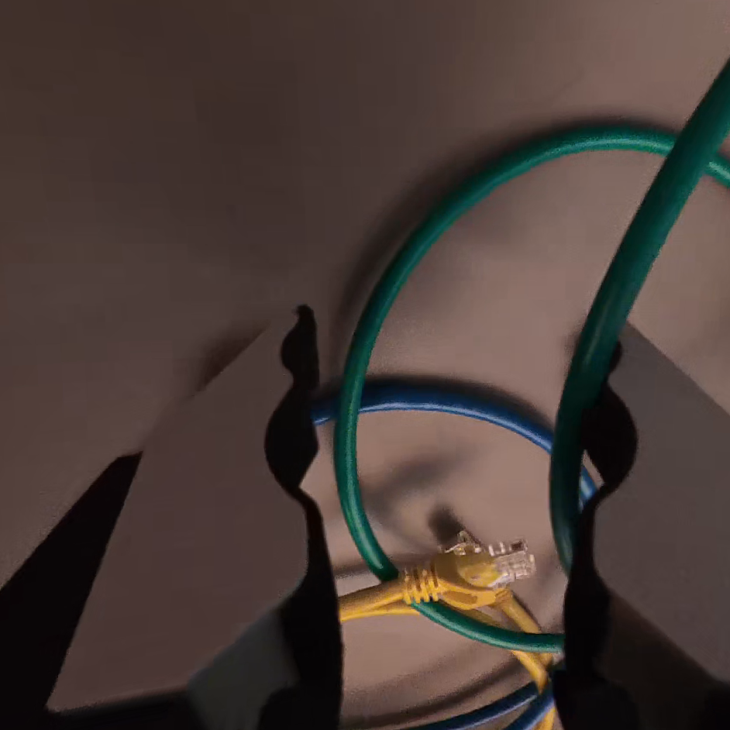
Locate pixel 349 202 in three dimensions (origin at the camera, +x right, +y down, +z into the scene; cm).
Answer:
(-0.2, -4.0, 15.6)

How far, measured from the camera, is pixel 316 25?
13.8 cm

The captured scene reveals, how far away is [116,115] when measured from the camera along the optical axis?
14.2 centimetres

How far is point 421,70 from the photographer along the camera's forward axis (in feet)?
0.473

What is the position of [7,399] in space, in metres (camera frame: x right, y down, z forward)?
(-0.084, 0.008, 0.167)

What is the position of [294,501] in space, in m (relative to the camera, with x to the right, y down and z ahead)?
(-0.009, 0.018, 0.087)

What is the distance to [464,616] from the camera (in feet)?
0.674

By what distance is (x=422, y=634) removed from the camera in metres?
0.229

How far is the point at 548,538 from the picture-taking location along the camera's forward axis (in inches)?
8.54

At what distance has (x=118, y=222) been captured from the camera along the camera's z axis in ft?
0.497

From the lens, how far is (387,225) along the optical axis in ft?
0.524

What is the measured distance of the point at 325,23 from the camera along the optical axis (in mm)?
138
